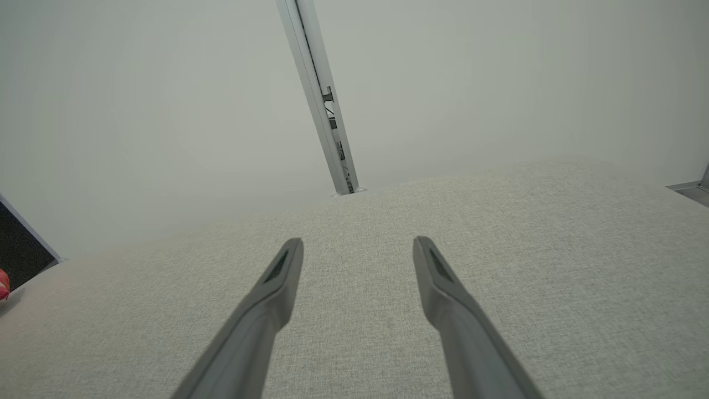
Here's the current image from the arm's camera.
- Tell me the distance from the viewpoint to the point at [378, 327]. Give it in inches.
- about 8.4 in
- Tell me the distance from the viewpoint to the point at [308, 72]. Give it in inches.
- about 23.9 in
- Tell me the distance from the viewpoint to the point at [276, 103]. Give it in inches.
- about 25.1 in
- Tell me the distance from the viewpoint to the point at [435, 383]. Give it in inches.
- about 6.8 in
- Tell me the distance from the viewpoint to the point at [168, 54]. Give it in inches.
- about 22.9 in
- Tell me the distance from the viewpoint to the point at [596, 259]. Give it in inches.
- about 8.8 in
